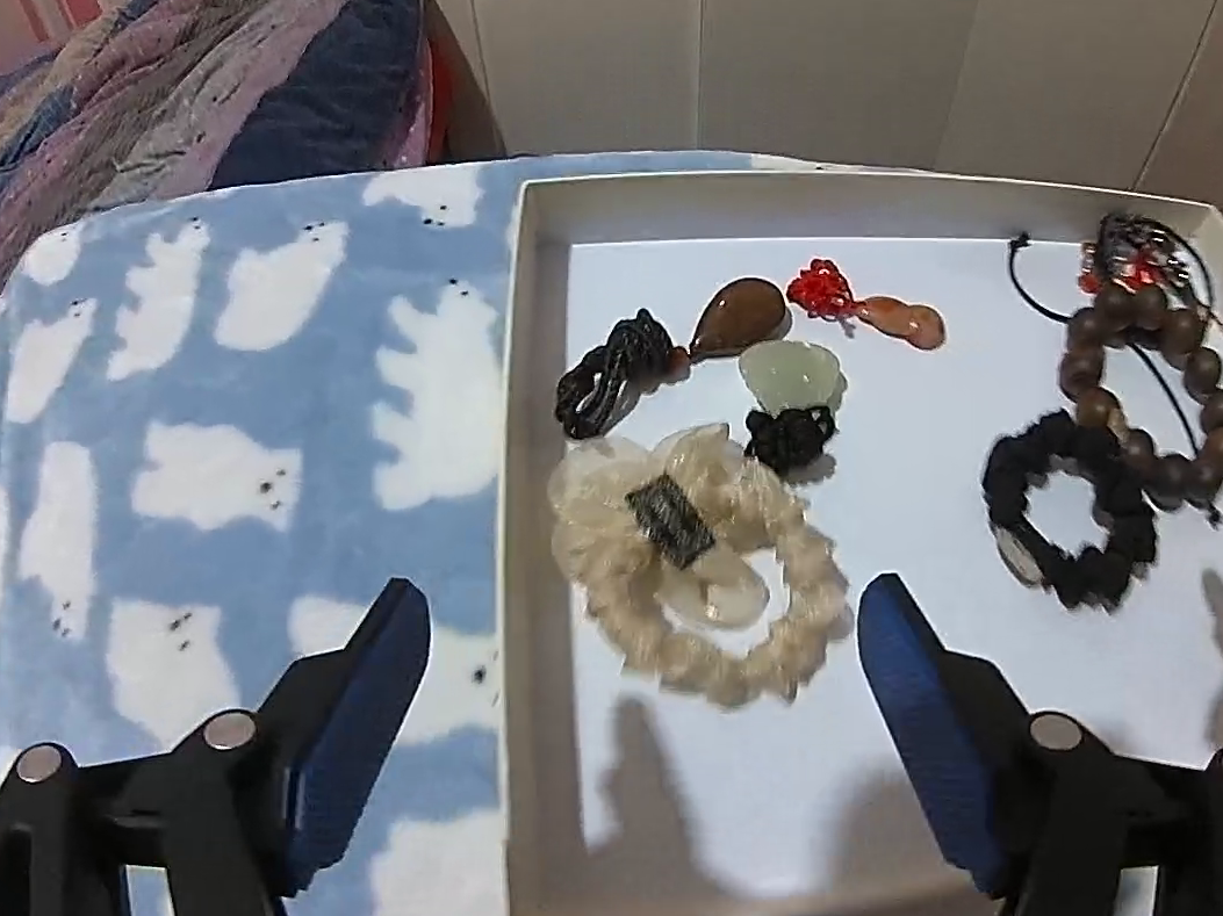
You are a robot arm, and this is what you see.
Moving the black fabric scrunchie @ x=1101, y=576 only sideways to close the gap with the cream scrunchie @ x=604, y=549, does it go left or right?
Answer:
left
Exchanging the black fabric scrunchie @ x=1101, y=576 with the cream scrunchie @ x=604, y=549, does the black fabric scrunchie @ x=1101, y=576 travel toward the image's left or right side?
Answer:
left
